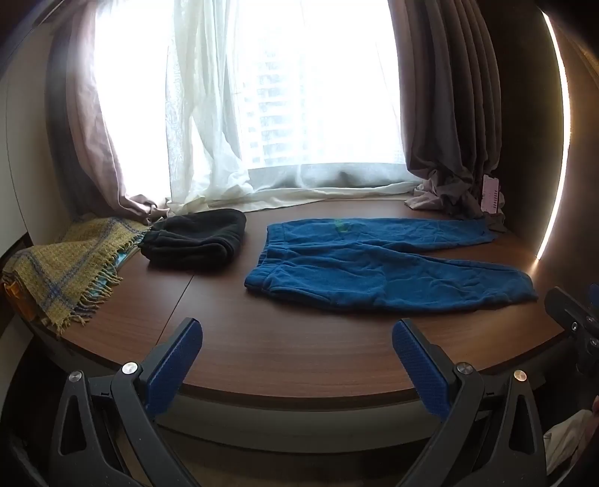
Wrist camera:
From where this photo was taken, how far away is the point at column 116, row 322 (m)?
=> 0.353 m
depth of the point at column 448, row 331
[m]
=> 0.294 m
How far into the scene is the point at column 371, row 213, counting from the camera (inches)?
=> 26.2 in
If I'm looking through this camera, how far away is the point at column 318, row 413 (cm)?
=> 24.3 cm
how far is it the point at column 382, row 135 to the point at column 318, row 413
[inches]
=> 32.0 in
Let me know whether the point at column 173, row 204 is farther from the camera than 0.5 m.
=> yes
